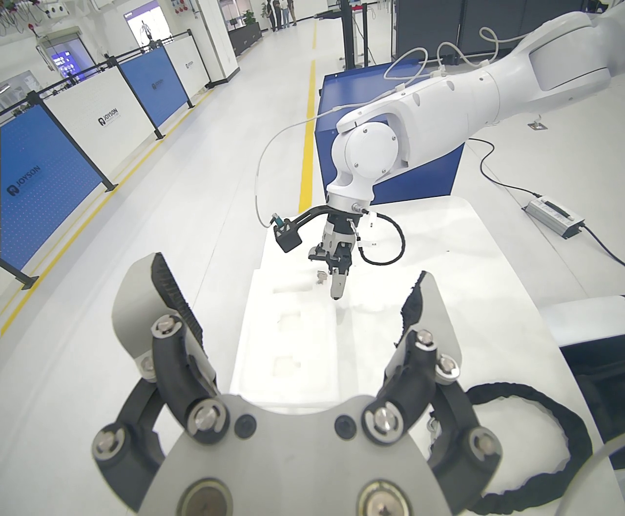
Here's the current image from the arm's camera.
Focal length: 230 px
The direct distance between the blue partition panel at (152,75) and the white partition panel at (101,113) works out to 140.5 centimetres.
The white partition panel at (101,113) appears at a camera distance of 274.2 centimetres.
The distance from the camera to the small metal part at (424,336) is 8.7 centimetres.
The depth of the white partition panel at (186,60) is 439.0 centimetres.
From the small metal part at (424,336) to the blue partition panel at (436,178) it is 76.9 centimetres.
